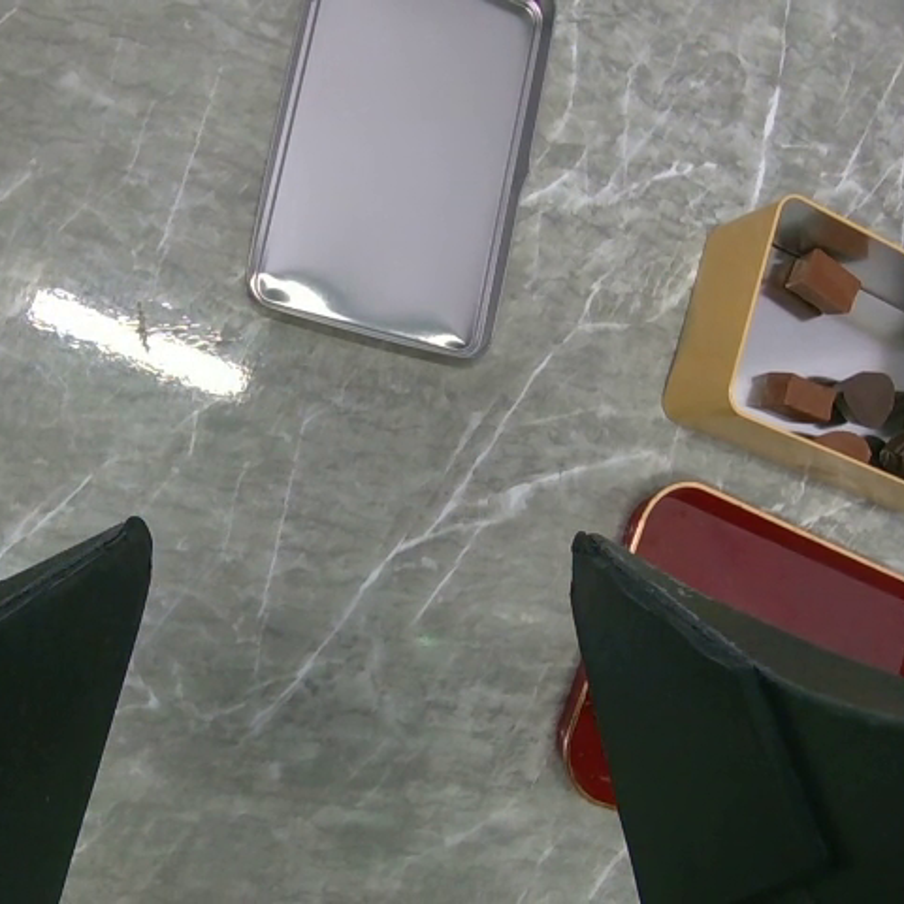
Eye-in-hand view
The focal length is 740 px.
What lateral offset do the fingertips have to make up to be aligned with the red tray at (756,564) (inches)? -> Probably 8.2 in to the right.
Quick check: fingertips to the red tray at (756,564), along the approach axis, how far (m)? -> The red tray at (756,564): 0.134 m.
